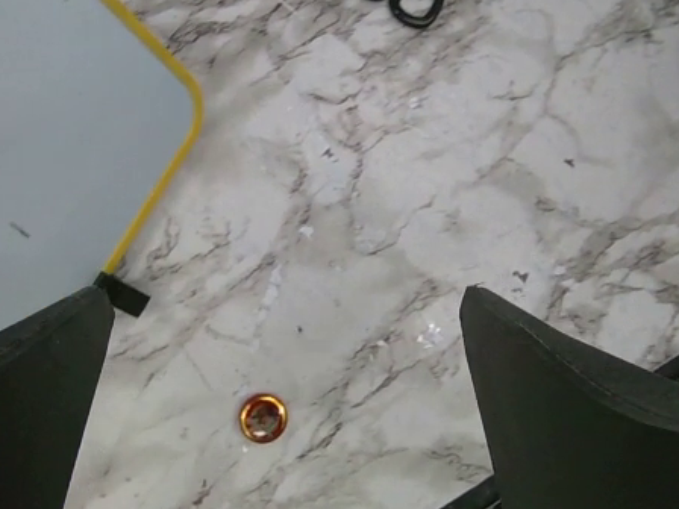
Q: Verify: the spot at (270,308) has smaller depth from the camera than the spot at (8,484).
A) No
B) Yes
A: A
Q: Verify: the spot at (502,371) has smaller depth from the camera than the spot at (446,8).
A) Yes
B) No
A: A
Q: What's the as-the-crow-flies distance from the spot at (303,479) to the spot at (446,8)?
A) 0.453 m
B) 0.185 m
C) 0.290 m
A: C
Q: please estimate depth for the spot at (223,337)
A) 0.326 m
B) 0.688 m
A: A
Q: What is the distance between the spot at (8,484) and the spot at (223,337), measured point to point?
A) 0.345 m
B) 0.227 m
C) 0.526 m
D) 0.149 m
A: B
